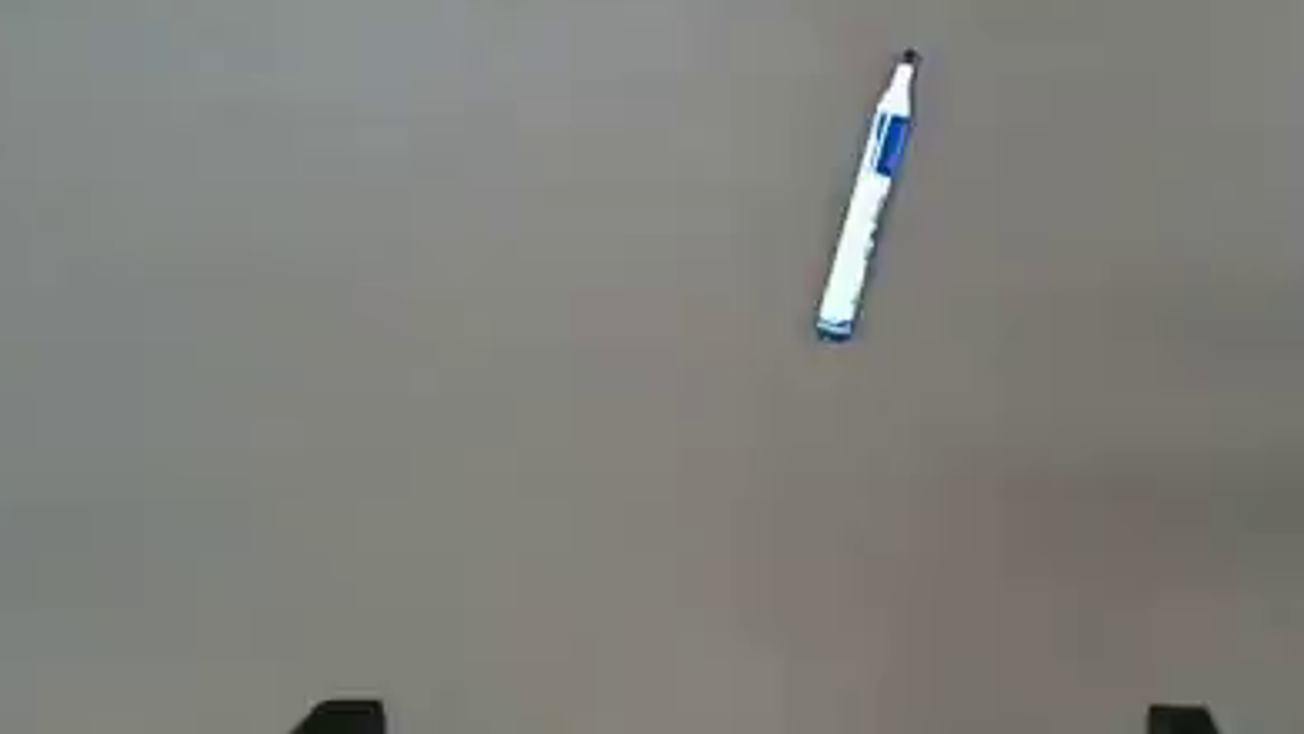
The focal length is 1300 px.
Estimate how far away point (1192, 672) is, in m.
0.621
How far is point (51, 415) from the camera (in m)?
0.631
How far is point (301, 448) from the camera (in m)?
0.627
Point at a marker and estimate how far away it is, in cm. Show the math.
Position in the image: (865, 201)
Edges: (831, 337), (911, 51)
Size in pixels = √((911 − 831)² + (337 − 51)²) = 297 px
Actual size ≈ 13.6 cm
Depth = focal length × actual size / size in pixels = 1300 × 13.6 / 297 = 59.5 cm
